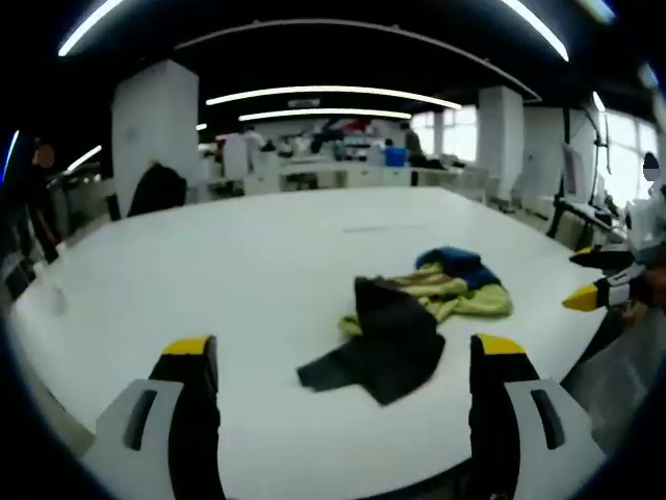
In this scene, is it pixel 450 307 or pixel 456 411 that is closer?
pixel 456 411

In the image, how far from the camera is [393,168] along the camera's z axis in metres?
2.485

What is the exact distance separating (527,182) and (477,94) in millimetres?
2370

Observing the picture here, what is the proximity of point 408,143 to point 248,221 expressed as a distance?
4549mm

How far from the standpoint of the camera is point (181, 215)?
0.885 meters

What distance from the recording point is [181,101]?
6.242 feet

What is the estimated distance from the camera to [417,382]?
19.5 cm

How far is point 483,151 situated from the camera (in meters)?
3.693

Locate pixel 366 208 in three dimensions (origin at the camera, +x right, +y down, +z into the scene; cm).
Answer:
(9.6, -13.8, 81.9)

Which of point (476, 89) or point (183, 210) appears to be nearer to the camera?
point (183, 210)

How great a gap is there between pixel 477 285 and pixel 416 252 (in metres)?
0.184

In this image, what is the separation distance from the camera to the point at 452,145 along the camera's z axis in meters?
4.780

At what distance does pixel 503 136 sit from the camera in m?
3.013

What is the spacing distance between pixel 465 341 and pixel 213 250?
0.578 metres

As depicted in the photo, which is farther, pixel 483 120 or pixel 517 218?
pixel 483 120

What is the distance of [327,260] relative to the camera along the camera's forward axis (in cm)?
45.6

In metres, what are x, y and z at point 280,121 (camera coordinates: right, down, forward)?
(-1.743, -3.557, 5.456)
